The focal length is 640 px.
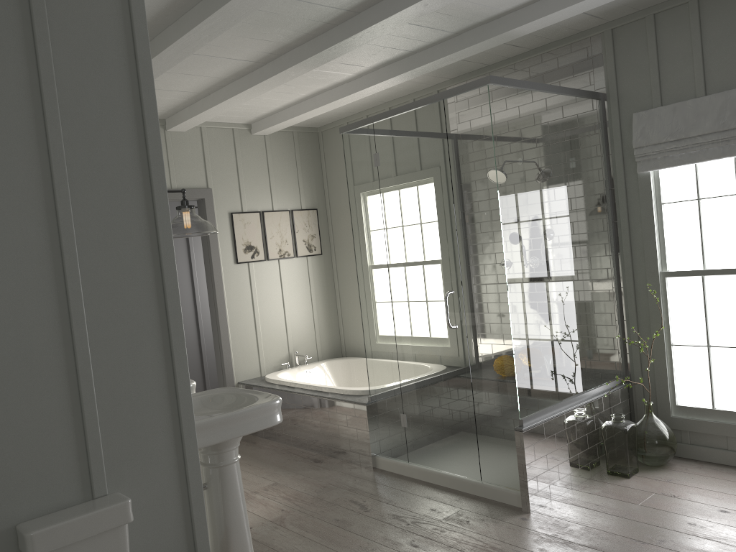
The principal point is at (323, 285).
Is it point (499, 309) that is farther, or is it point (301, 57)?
point (301, 57)

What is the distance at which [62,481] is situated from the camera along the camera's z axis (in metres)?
2.05

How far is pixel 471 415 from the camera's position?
12.3 ft

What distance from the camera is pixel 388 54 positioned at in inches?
166

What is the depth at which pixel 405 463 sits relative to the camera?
4.20m

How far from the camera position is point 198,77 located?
14.1 ft

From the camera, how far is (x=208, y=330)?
6978mm

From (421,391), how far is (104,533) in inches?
94.8

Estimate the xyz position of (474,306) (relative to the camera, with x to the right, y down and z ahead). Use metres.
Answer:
(0.86, 0.12, 3.63)

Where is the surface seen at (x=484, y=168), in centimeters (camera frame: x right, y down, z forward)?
(88, -64, 347)

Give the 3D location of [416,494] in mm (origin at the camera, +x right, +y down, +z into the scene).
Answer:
(565, 1268, 3868)

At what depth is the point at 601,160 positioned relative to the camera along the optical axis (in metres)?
4.13

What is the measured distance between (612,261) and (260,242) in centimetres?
301

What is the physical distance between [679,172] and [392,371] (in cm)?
215

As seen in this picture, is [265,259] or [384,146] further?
[265,259]

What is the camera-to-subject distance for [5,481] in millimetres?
1945

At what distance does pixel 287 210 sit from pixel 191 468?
3998 mm

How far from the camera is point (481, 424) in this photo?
369cm

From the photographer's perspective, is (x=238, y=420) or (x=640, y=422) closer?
(x=238, y=420)

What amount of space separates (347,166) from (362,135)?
0.81ft

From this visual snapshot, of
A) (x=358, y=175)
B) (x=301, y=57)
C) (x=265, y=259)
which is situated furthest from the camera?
(x=265, y=259)

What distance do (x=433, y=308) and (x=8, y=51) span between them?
2655 millimetres

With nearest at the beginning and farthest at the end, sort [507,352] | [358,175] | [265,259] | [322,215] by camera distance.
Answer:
[507,352] < [358,175] < [265,259] < [322,215]
